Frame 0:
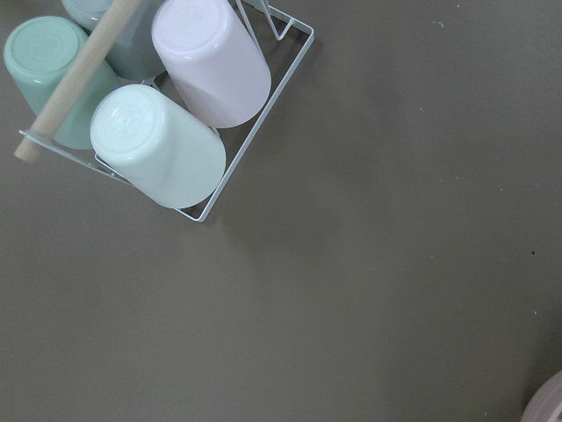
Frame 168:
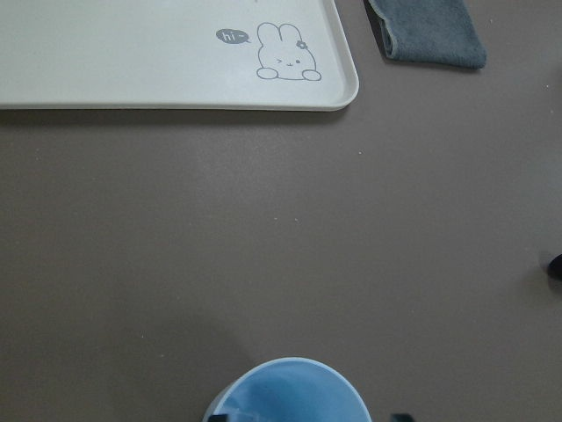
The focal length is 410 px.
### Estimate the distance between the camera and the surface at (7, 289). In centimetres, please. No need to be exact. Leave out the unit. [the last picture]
23

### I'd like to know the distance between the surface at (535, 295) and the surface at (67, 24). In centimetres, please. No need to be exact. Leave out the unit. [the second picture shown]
43

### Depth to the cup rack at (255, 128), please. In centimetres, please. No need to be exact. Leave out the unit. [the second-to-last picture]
41

